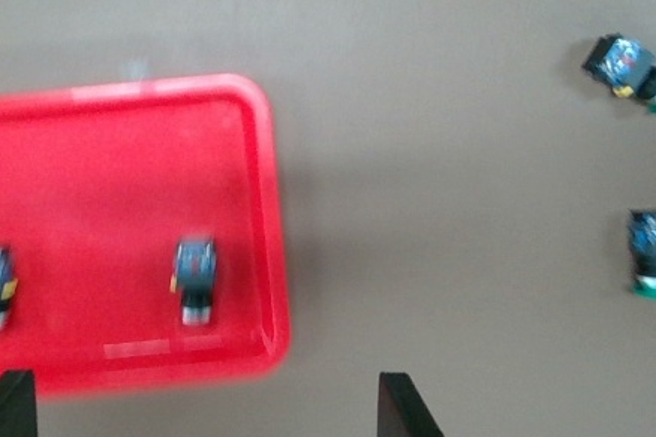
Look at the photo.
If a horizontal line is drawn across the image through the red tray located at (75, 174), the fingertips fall below it.
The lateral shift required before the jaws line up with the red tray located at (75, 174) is 5.5 in left.
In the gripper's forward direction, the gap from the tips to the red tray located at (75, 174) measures 13.6 in.
